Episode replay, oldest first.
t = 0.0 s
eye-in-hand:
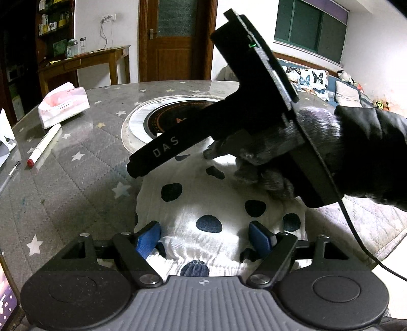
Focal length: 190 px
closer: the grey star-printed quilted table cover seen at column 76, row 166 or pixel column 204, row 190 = pixel column 204, row 190
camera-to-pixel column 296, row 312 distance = 41 millimeters
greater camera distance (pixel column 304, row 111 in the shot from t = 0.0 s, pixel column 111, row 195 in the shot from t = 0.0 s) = pixel column 111, row 195 in the shot from t = 0.0 s
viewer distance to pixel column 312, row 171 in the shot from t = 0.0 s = 143 millimeters
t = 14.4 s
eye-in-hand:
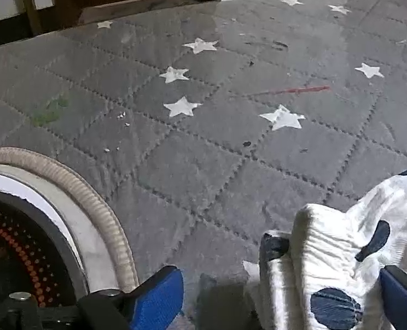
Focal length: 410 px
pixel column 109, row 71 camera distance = 335 millimeters
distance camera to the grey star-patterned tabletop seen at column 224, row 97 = 292 millimeters
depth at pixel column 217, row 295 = 182 millimeters
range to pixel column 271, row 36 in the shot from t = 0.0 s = 1763 millimeters
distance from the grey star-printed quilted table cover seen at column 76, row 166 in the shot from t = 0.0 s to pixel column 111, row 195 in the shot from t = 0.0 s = 94 millimeters
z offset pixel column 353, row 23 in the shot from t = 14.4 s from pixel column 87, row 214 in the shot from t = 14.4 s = 142 millimeters
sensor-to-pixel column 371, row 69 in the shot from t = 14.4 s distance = 306 millimeters
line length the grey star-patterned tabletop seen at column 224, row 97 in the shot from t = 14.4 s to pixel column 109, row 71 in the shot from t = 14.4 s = 110 millimeters
